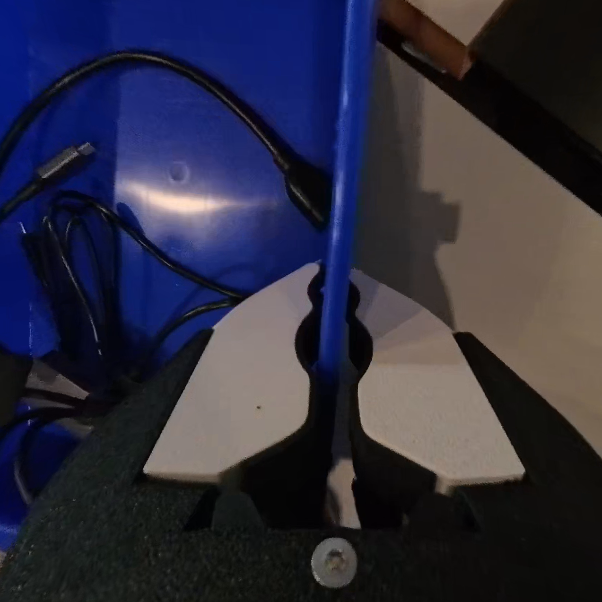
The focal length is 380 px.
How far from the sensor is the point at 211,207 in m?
0.204

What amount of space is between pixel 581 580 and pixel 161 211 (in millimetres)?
215

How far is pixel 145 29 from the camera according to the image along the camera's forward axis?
202 millimetres

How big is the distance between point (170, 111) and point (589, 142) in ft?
0.665

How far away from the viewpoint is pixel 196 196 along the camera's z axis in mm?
205

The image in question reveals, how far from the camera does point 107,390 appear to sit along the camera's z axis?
0.195 m

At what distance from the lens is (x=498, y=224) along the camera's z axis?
17.0cm

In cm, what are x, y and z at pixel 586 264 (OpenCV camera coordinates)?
(13.0, -1.7, 16.1)

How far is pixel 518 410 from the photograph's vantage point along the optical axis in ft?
0.230

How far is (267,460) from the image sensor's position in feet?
0.217

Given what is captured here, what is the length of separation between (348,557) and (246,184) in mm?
177

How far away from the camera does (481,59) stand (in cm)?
16.7

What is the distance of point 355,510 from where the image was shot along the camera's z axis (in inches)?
7.84

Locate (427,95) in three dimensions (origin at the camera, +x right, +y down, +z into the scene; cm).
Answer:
(6.1, -9.7, 17.5)

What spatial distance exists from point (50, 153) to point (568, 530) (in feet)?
0.879

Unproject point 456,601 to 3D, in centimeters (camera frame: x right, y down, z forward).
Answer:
(1.9, 3.5, 4.3)

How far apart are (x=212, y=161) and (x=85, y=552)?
0.593 feet
